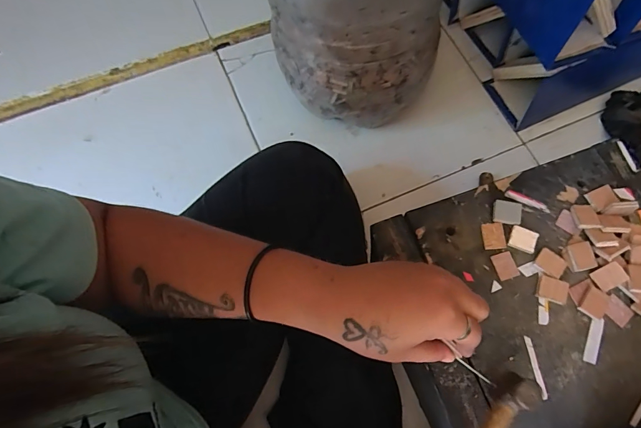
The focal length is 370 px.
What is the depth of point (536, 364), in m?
0.300
